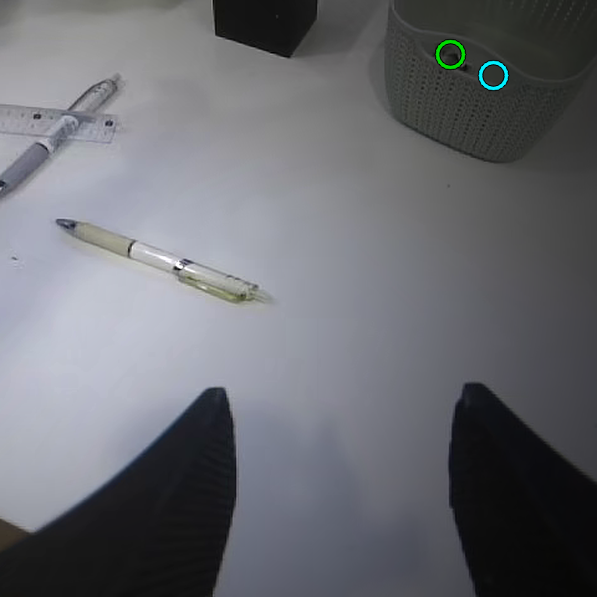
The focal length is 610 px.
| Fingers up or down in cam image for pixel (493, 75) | Up. |
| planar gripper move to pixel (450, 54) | 82 millimeters right / 37 millimeters up. |
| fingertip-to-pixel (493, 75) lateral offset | 111 millimeters right. |
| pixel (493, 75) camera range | 419 millimeters. |
